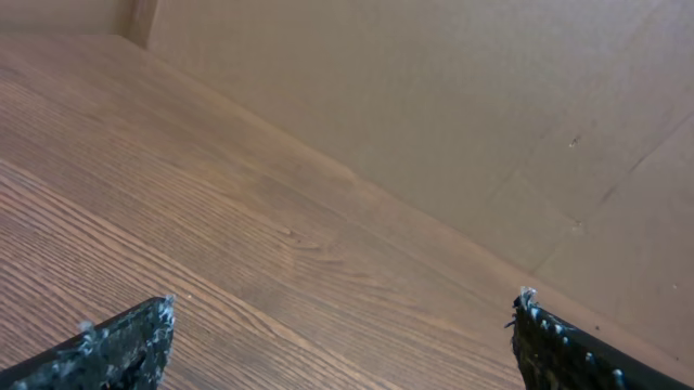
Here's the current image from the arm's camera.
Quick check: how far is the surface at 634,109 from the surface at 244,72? Roughly 24.1 inches in a straight line.
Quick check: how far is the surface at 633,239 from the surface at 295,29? Roughly 25.8 inches in a straight line.
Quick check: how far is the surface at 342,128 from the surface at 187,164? Roughly 10.9 inches in a straight line.
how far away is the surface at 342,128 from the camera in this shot Approximately 24.0 inches.
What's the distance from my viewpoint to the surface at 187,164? Roughly 16.4 inches.
